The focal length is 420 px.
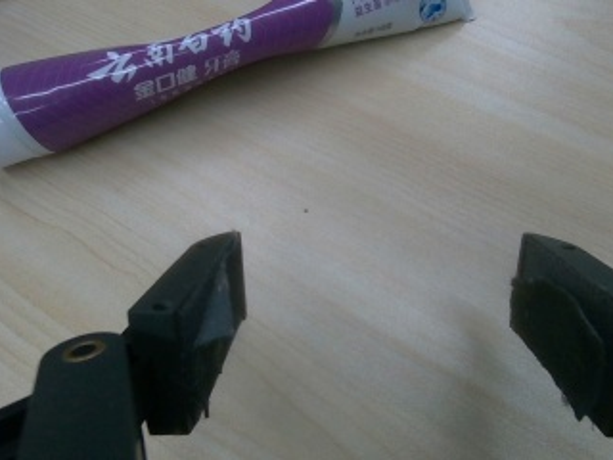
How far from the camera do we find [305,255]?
0.133m

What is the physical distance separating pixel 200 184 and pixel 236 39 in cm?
5.0

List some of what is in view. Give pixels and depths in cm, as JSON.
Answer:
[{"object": "toothpaste tube", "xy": [173, 66], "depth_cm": 13.9}]

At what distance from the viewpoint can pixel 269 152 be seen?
0.499 ft

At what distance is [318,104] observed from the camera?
0.159 meters

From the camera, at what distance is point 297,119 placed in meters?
0.158

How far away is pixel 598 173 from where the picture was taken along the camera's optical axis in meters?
0.133

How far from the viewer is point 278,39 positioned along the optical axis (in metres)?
0.143

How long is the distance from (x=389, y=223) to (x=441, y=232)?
1.7 centimetres

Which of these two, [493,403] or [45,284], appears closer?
[493,403]

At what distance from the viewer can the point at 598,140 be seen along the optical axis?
13.9cm

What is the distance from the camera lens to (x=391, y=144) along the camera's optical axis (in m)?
0.148

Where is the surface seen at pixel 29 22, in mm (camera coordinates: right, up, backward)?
(-125, 95, -199)

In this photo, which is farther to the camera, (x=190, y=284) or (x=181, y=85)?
(x=181, y=85)

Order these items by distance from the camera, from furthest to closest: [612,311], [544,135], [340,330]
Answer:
[544,135], [340,330], [612,311]

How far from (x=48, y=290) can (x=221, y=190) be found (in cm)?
6.2

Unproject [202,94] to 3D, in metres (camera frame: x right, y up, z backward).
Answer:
(-0.041, 0.053, -0.168)
